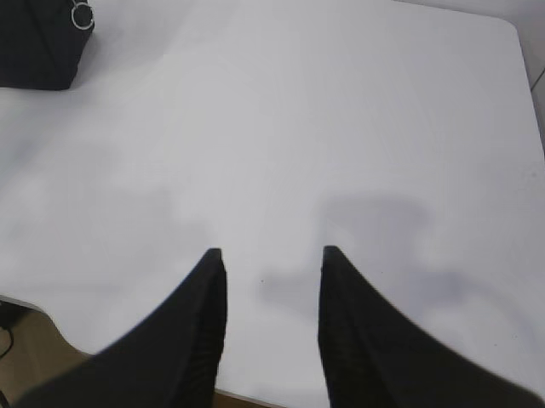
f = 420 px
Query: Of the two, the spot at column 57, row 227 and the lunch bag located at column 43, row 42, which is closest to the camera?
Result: The spot at column 57, row 227
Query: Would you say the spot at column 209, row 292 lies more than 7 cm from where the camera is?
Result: Yep
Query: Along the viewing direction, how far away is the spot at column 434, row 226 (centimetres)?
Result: 40.2 cm
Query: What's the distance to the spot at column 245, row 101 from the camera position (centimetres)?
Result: 50.3 cm
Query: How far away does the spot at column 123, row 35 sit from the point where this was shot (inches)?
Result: 22.8 in
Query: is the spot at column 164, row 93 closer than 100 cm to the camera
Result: Yep
